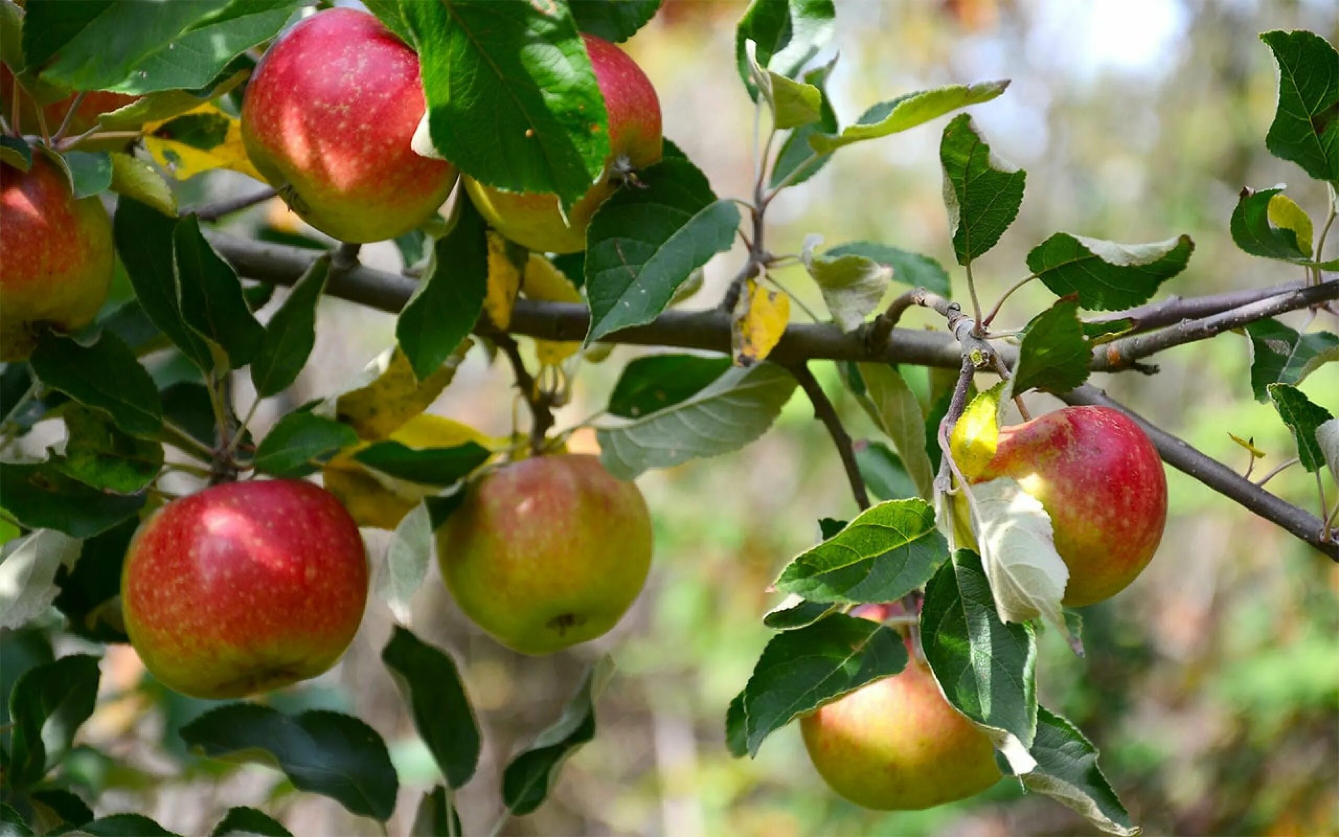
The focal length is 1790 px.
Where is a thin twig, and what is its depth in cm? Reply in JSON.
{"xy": [833, 430], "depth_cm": 61.2}
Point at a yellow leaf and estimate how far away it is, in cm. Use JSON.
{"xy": [395, 395], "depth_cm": 60.0}
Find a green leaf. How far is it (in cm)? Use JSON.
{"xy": [980, 656], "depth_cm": 47.9}
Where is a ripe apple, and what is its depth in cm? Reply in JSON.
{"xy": [244, 587], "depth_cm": 54.4}
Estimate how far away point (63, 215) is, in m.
0.520
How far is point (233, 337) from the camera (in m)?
0.572
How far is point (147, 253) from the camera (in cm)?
55.5
